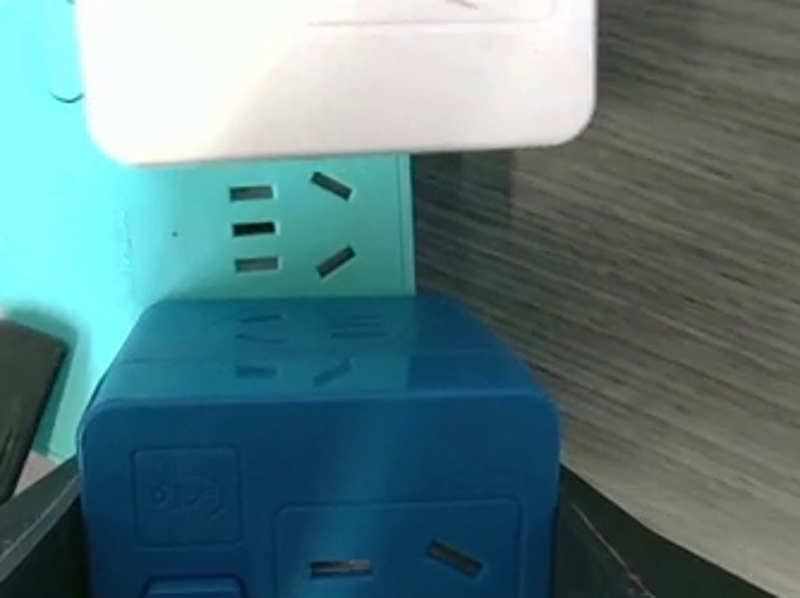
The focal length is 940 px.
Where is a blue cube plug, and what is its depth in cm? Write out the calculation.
Location: (322, 477)
Endpoints: (91, 559), (549, 549)
Apparent size = √((549 - 91)² + (559 - 549)²) = 458 px
Real size ≈ 5.7 cm
Depth = focal length × real size / apparent size = 940 × 5.7 / 458 = 11.7 cm
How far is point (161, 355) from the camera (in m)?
0.129
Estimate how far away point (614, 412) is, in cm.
17.9
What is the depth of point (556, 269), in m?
0.179
